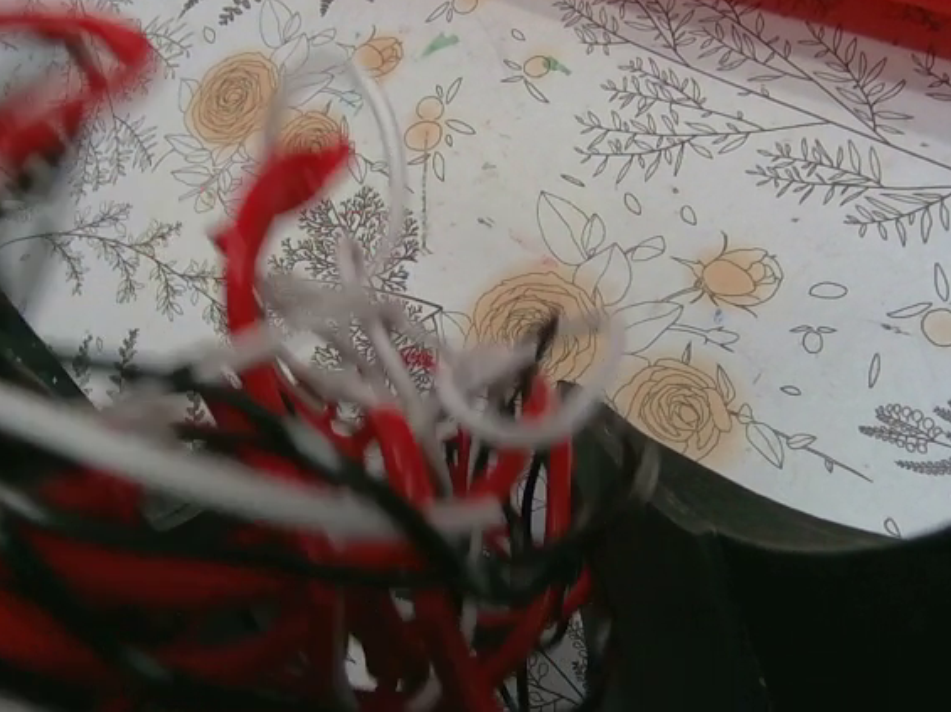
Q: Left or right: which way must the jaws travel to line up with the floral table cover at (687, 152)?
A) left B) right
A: B) right
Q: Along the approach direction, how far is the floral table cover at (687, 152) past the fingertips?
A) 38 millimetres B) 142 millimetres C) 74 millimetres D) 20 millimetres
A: C) 74 millimetres
